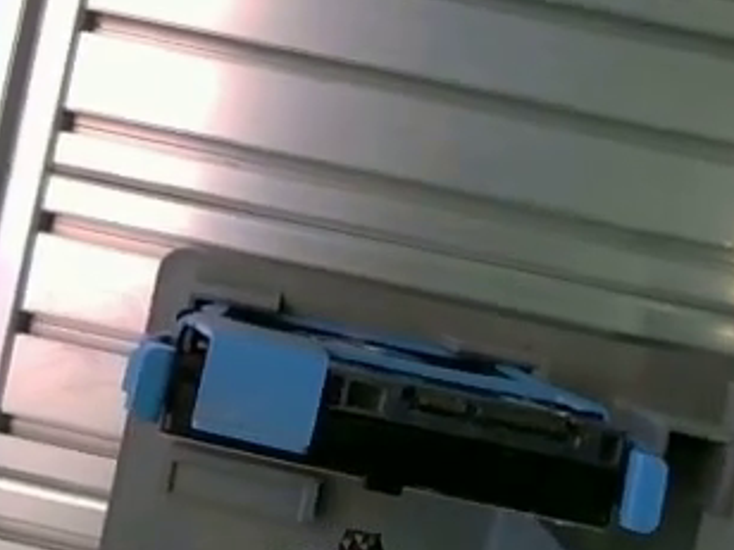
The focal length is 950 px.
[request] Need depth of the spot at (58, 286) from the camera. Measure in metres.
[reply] 0.354
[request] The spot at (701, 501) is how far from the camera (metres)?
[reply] 0.338
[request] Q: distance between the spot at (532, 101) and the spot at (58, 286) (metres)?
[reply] 0.195
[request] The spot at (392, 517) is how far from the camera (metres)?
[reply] 0.355
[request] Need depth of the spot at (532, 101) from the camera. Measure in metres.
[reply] 0.366
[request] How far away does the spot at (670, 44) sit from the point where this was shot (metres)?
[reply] 0.369
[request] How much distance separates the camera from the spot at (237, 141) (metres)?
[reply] 0.358
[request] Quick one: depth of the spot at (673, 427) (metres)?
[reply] 0.326
